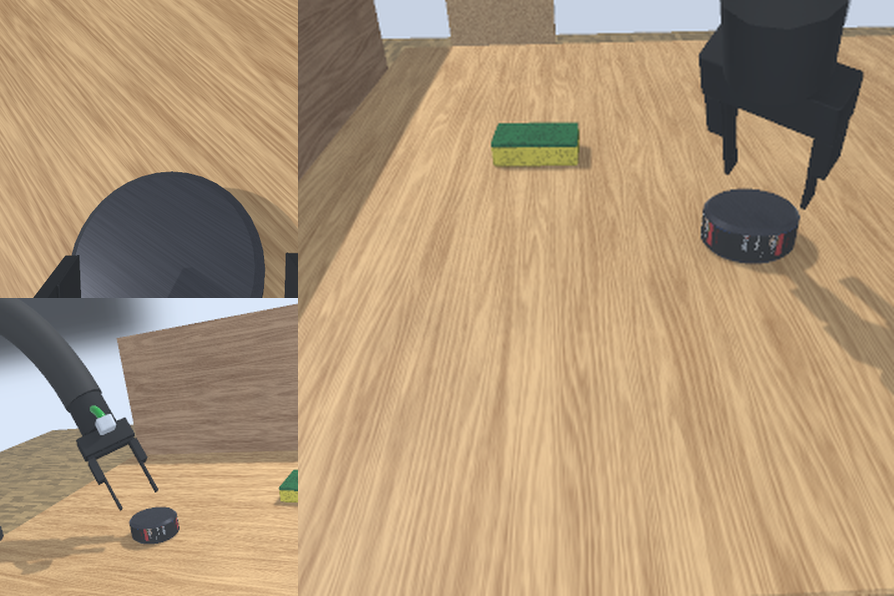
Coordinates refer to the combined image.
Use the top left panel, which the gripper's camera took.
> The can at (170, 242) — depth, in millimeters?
160 mm
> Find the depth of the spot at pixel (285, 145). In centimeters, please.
20.2 cm
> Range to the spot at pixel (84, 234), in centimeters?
17.2 cm
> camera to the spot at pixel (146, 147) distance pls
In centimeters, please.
22.4 cm
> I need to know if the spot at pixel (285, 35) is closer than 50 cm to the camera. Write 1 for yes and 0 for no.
1
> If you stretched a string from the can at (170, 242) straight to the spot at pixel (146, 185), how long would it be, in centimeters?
2.9 cm
